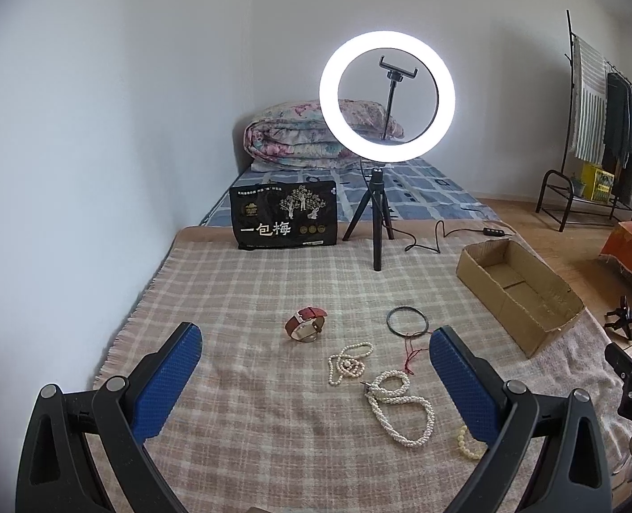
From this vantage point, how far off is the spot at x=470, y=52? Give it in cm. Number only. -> 122.9
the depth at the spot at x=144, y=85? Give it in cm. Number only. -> 42.4
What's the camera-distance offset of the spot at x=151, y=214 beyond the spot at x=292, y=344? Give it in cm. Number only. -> 13.6
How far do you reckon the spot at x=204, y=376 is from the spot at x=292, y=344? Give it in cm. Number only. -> 13.9
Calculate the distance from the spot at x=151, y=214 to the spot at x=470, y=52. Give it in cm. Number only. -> 200.7
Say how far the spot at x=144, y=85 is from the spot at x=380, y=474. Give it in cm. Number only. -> 77.7
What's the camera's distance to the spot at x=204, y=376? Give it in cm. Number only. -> 33.7
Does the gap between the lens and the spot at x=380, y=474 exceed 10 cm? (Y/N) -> Y
